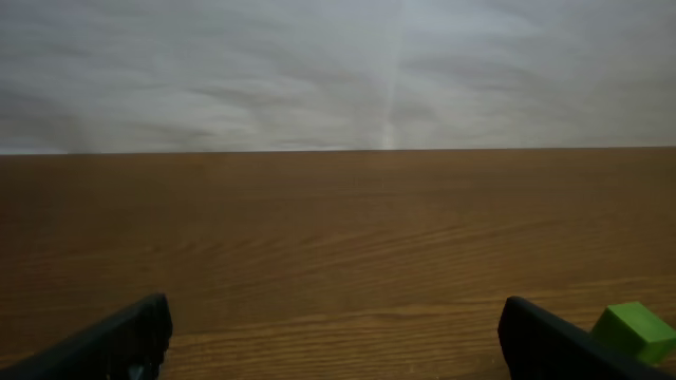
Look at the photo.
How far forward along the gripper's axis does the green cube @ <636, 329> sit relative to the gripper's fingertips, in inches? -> 3.5 inches
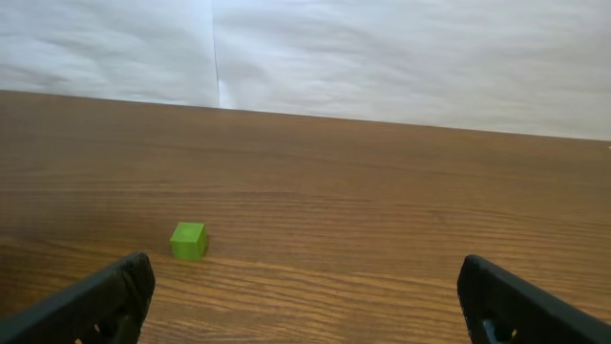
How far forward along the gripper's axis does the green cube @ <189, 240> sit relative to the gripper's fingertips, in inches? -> 6.4 inches
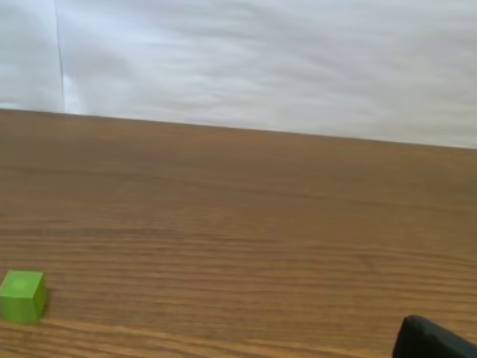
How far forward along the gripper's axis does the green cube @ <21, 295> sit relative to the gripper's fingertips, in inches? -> 6.4 inches
